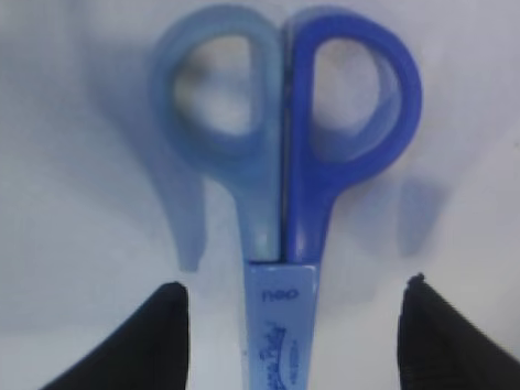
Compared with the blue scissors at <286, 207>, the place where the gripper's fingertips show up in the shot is lower.
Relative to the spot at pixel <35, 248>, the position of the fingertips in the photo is lower.
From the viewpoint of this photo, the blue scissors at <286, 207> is 4.5 inches away.
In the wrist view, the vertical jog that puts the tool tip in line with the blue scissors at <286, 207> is 1.0 inches up.
